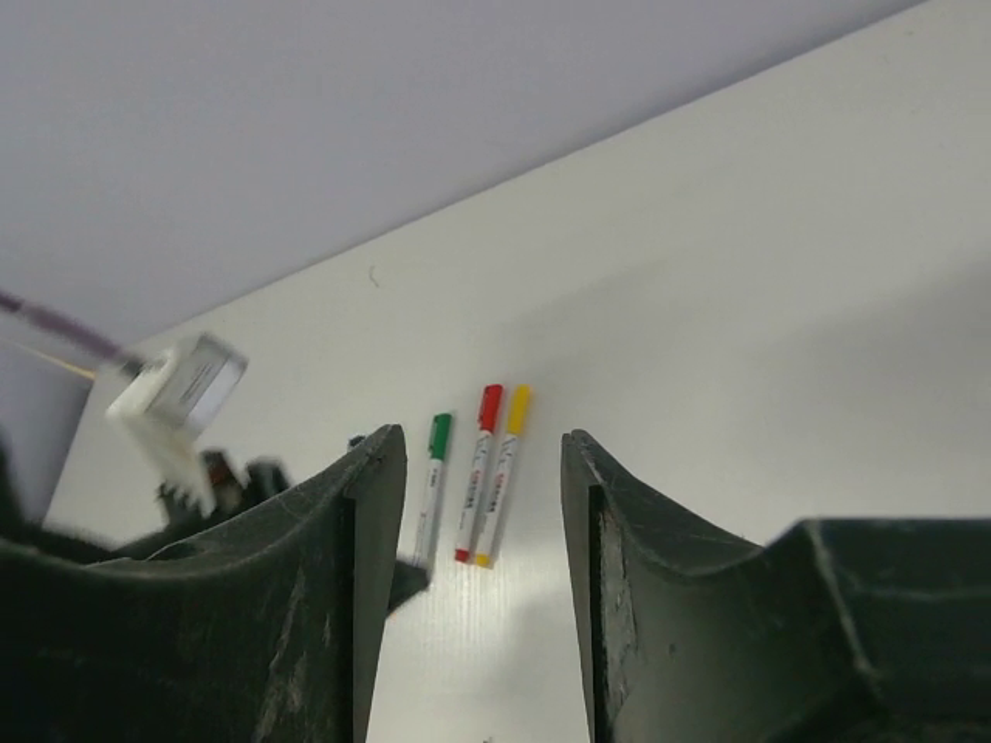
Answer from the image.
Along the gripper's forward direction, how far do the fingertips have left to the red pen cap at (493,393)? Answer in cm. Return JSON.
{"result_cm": 21.7}

